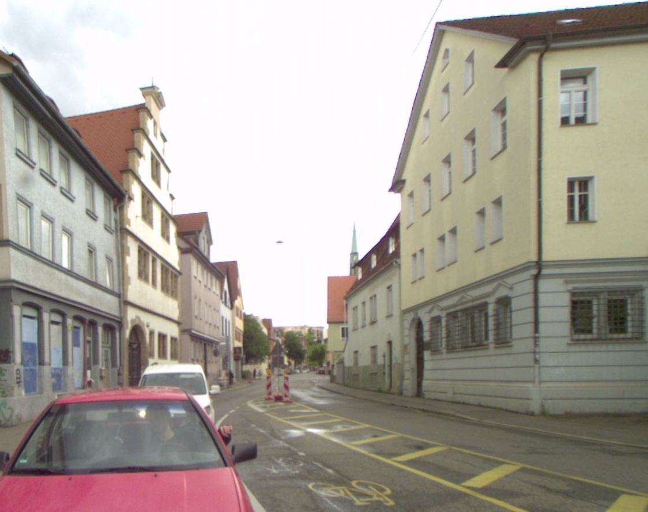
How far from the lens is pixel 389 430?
46.5 feet

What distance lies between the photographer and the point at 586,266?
18.3m

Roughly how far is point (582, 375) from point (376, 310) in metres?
18.4

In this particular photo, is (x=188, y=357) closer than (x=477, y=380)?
No

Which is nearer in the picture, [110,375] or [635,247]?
[635,247]

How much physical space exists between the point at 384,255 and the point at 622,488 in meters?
29.5

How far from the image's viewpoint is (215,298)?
150ft

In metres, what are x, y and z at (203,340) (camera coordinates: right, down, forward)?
(-9.48, 6.34, 40.67)

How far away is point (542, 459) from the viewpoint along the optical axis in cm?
1042

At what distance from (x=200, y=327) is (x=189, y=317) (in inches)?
81.4

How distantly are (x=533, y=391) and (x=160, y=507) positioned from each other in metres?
16.5

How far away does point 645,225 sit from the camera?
18.7 meters

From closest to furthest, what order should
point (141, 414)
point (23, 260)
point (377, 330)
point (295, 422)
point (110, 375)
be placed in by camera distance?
point (141, 414) < point (23, 260) < point (295, 422) < point (110, 375) < point (377, 330)

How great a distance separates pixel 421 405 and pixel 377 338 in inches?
473

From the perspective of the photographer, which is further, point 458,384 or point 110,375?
point 458,384

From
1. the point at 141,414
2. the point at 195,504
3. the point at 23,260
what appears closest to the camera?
the point at 195,504

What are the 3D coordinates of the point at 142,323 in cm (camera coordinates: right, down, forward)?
(-893, 306, 2489)

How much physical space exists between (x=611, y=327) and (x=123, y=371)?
57.8 ft

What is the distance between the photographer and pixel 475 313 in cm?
2214

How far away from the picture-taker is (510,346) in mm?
18924

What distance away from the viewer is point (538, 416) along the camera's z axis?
56.4 ft

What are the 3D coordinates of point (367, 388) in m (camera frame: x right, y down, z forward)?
(2.72, 8.80, 36.40)

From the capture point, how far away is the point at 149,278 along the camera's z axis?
26.8 m
